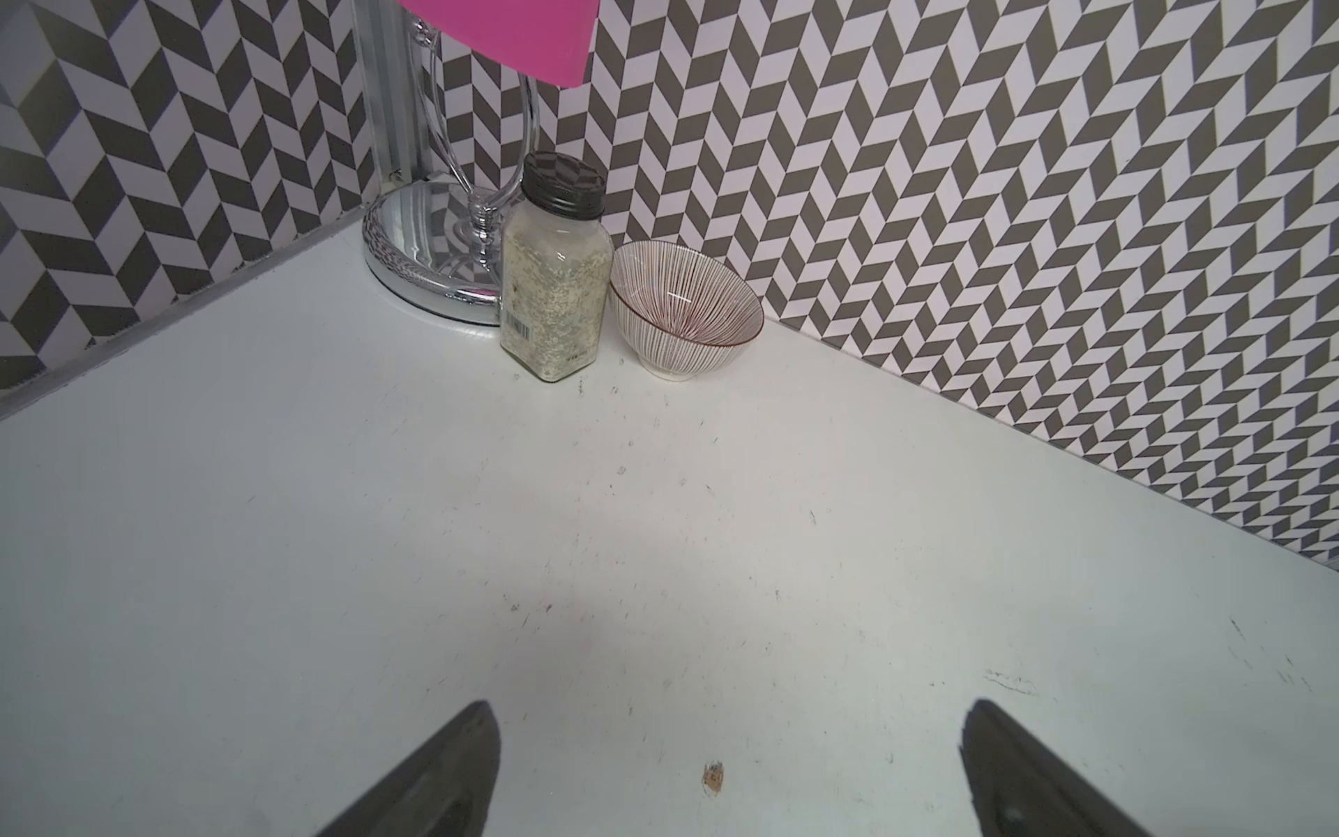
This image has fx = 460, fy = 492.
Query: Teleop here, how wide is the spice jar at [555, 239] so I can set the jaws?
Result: Best guess: 6.1 centimeters.
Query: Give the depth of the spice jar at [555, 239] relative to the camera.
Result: 25.1 centimeters.
